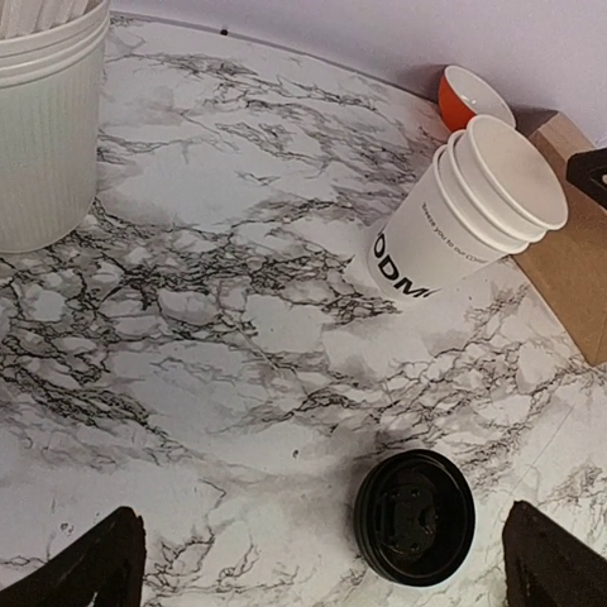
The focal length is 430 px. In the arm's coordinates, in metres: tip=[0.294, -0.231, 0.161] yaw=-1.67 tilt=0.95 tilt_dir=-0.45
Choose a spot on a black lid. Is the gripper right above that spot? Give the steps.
Black lid: pixel (414, 512)
Where the gripper would land: (206, 512)
Gap right in the picture ≈ 0.128 m
Gap up in the picture ≈ -0.001 m
Picture right, in the arm's axes = (cos(yaw), sin(yaw)) = (cos(-1.67), sin(-1.67)) = (-0.099, -0.995)
Picture up, in the arm's axes = (-sin(yaw), cos(yaw)) = (0.995, -0.099)
Move = gap right · picture right + gap up · picture up = 0.128 · (-0.099, -0.995) + (-0.001) · (0.995, -0.099) = (-0.014, -0.127) m
New position = tip + move = (0.294, -0.231) + (-0.014, -0.127) = (0.280, -0.358) m
Length of the move = √((-0.014)² + (-0.127)²) = 0.128 m
Lined up (within 0.02 m)? 0.128 ≥ 0.02, so no
